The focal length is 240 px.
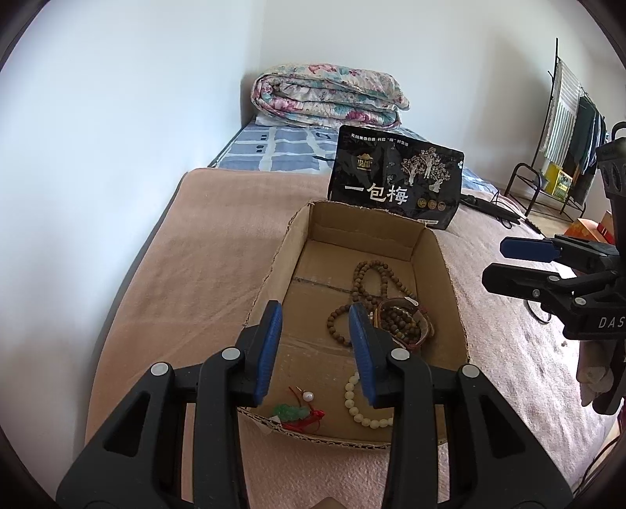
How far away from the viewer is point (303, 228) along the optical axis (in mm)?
303

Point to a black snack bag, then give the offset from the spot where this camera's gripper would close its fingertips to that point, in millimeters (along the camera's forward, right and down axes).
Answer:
[395, 176], offset (239, 134, -151)

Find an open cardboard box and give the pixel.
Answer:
(273,274)

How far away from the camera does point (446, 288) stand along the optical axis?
219 millimetres

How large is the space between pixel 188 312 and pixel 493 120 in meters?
2.303

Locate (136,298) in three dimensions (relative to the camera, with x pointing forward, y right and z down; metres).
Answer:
(0.223, -0.209, 0.060)

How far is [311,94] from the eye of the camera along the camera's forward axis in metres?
0.915

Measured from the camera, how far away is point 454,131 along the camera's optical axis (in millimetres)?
1491

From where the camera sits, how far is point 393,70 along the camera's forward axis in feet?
3.979

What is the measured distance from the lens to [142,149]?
0.270 meters

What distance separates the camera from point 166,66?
260mm

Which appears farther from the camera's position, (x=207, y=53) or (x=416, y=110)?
(x=416, y=110)

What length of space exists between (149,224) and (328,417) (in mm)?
361

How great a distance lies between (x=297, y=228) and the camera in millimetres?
279

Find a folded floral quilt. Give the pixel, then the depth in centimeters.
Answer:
(328, 98), 93.7 centimeters

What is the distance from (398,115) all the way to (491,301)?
3.387 feet

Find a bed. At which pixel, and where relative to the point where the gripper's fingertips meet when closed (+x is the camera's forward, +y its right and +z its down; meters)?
(219, 250), offset (0.176, -0.126, -0.030)

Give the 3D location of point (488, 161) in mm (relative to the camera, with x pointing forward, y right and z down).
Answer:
(1643, 1556, -760)

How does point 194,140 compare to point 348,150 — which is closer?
point 348,150

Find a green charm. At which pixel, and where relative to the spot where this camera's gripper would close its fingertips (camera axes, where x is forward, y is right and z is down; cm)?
(289, 410), offset (2.9, -1.9, 9.5)

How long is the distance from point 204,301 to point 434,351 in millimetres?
244

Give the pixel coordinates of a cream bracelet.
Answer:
(351,403)

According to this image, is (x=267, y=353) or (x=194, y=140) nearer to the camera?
(x=267, y=353)
